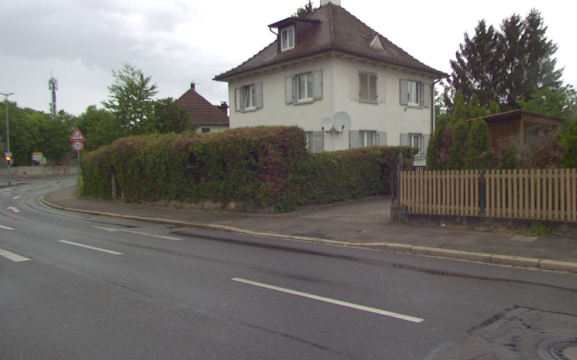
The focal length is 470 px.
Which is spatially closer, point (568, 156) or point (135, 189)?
point (568, 156)

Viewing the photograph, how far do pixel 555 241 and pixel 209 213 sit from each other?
35.4 feet

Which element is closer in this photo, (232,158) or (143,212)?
(232,158)

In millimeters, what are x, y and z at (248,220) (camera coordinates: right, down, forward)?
(-1123, 1123, 13390)

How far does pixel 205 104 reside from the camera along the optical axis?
49.2 meters

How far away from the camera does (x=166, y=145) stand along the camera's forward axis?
17474 millimetres

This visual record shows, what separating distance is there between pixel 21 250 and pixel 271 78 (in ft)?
50.5

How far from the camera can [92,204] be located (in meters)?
24.0

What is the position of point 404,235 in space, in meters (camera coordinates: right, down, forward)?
(2.38, 1.11, 9.47)

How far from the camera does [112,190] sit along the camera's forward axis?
2417 cm

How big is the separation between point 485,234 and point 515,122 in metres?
3.27

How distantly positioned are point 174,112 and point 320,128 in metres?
16.8

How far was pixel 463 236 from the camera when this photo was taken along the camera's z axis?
8808 millimetres

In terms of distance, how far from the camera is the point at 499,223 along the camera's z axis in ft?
30.3

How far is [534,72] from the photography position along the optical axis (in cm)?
4106

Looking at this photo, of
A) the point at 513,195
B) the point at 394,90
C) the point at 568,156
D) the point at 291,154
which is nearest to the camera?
the point at 568,156

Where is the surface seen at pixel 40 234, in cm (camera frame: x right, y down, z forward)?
(-656, 140, 1301)

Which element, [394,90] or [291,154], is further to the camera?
[394,90]

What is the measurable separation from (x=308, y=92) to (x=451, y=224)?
13.0 meters

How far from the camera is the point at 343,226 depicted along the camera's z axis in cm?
1138

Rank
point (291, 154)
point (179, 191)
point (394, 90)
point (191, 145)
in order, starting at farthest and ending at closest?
point (394, 90), point (179, 191), point (191, 145), point (291, 154)

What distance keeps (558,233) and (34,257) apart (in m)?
9.97

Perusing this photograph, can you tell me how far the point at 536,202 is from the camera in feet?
31.0
